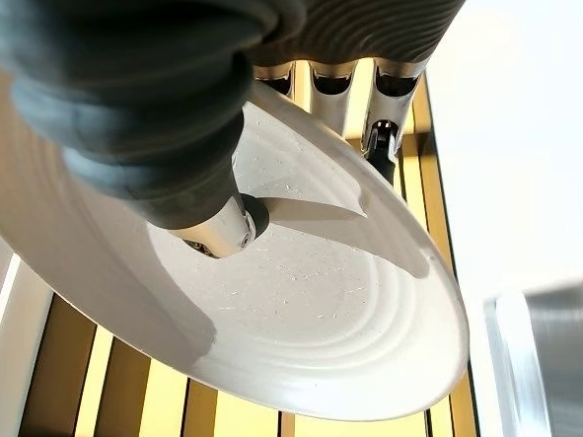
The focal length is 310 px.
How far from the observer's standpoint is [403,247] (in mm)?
97

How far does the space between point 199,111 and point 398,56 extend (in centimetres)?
6.0

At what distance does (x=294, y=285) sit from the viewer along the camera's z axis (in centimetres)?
15.8

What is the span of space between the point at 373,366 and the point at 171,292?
0.379ft

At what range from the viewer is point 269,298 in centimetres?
16.9

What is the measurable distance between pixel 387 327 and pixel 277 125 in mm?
101

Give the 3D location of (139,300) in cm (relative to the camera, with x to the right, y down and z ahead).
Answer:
(-8.5, 4.6, 17.1)

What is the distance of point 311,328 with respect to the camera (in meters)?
0.17

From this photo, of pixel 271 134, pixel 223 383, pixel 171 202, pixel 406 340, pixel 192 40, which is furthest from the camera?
pixel 223 383

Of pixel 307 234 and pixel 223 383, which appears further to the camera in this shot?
pixel 223 383

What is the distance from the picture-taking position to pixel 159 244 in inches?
6.42

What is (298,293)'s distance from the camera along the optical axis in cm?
16.0

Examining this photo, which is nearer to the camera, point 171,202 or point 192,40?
point 192,40

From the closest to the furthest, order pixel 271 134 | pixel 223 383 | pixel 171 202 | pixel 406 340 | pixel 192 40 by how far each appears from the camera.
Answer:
pixel 192 40 → pixel 171 202 → pixel 271 134 → pixel 406 340 → pixel 223 383

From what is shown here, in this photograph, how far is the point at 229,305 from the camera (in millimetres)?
178

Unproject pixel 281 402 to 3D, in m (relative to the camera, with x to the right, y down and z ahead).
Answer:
(-0.006, 0.109, 0.180)

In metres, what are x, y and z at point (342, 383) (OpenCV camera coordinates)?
(0.027, 0.087, 0.163)

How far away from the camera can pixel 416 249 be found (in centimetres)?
9.3

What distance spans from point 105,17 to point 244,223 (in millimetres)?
71

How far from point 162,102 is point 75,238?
126 mm

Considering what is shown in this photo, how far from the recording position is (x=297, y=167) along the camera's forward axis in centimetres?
9.9

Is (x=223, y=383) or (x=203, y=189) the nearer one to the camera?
(x=203, y=189)
